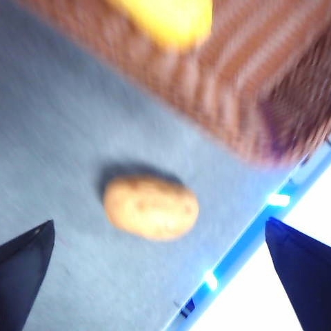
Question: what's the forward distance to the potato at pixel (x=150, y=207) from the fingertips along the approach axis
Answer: approx. 14.2 cm

